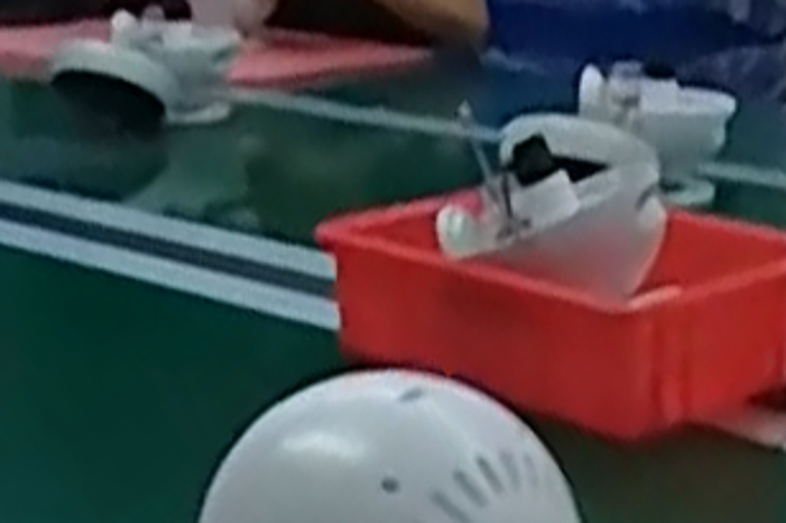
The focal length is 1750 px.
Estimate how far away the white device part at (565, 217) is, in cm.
91.8
